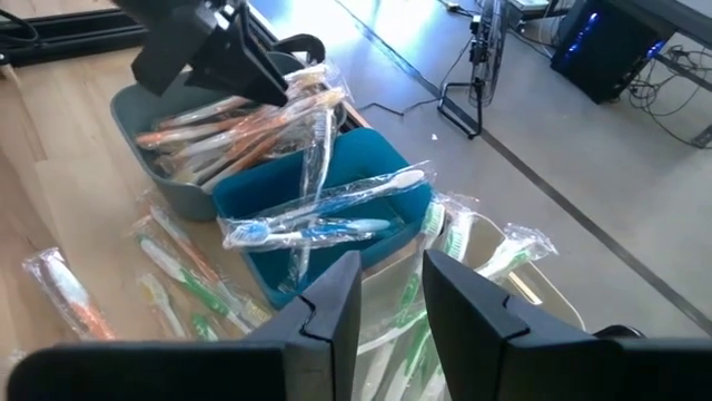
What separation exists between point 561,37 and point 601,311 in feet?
6.392

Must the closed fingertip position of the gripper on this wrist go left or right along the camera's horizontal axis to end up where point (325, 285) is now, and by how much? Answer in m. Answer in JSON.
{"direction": "left", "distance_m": 0.019}

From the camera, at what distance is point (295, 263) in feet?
1.065

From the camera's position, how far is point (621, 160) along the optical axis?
201.3cm

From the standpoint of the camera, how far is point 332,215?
0.385 meters

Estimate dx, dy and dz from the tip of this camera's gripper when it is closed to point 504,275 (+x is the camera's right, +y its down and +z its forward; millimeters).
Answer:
(98, 40, 167)

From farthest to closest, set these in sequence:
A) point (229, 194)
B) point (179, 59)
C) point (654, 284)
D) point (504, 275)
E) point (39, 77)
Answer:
point (654, 284), point (39, 77), point (229, 194), point (504, 275), point (179, 59)

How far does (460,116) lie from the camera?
1938 mm

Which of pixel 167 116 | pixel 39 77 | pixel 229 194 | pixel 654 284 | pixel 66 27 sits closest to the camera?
pixel 229 194

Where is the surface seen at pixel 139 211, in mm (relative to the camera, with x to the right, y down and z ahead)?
(-222, 11, 354)

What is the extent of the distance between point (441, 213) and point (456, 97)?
1.907 m

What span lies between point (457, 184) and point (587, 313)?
726 millimetres

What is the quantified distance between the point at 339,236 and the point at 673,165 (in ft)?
8.356

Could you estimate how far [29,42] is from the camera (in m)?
0.446

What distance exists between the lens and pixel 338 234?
0.341m

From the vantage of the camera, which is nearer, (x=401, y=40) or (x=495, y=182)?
(x=495, y=182)

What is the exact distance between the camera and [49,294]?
0.293 metres

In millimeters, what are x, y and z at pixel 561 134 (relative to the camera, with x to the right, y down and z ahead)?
(1142, -378, 2061)

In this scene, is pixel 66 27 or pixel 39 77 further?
pixel 66 27

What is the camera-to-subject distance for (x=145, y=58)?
7.97 inches

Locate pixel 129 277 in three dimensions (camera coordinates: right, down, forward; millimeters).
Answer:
(-205, 68, 313)

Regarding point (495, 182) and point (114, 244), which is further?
point (495, 182)

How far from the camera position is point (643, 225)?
1.728 meters

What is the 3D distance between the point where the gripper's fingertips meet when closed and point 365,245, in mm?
266

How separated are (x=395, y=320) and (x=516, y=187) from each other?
5.310 ft

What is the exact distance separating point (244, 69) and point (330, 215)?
17.2 centimetres

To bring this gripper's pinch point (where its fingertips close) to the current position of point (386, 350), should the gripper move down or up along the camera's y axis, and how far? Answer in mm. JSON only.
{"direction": "down", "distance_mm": 95}
